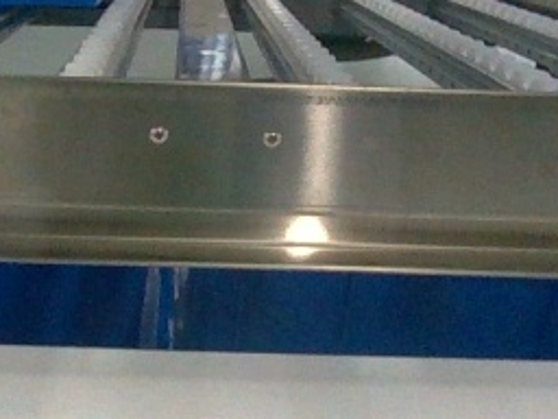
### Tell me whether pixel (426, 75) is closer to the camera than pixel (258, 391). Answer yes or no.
No.

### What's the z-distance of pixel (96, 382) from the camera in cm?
49.8cm.

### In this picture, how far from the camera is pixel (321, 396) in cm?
51.0cm.

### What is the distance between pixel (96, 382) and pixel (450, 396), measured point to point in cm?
20.9cm.

